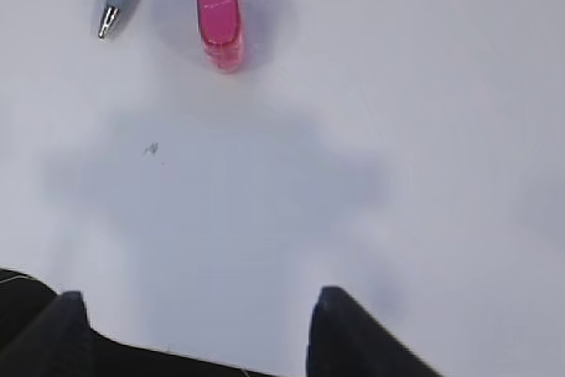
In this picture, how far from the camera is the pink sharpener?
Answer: approx. 27.5 cm
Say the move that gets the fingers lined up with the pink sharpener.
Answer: 1.4 cm right / 3.3 cm up
